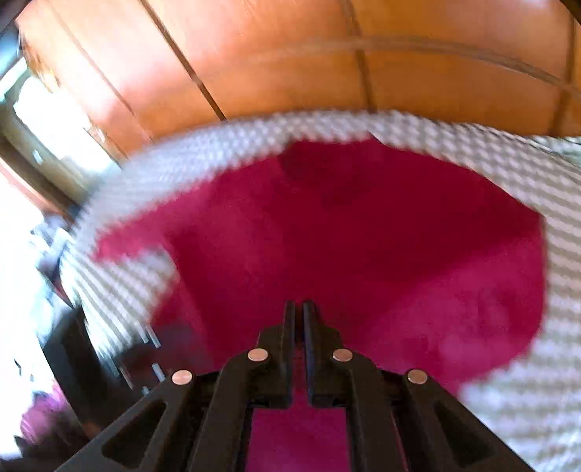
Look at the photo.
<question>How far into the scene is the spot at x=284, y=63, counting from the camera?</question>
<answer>40 cm, roughly.</answer>
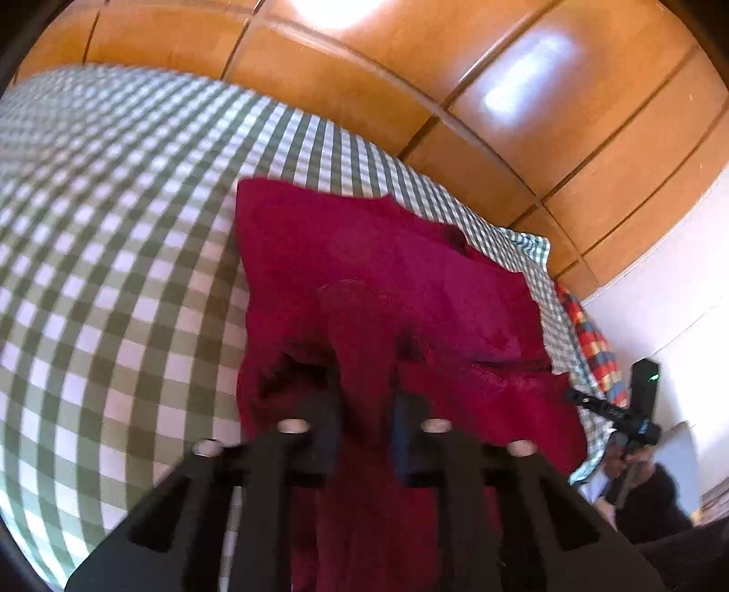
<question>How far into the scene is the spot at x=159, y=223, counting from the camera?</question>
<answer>16 cm, roughly.</answer>
